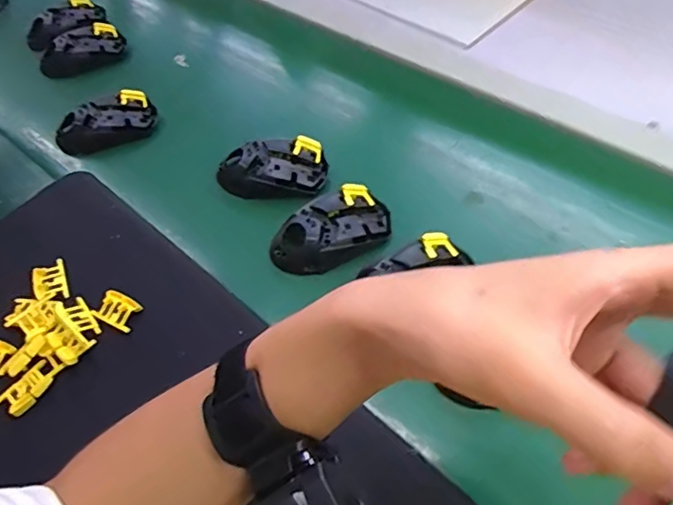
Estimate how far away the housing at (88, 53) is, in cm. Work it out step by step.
Edge pixels: (39, 67), (125, 38)
Physical span ~ 12.2 cm
Span in pixels = sqrt((125 - 39)**2 + (67 - 38)**2) = 91 px
Focal length ~ 530 px
Distance from the camera = focal length * physical span / span in pixels = 530 * 12.2 / 91 = 71.1 cm
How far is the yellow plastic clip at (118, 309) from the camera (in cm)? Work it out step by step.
Edge pixels: (93, 310), (130, 331)
Physical span ~ 3.7 cm
Span in pixels = sqrt((130 - 93)**2 + (331 - 310)**2) = 43 px
Distance from the camera = focal length * physical span / span in pixels = 530 * 3.7 / 43 = 45.6 cm
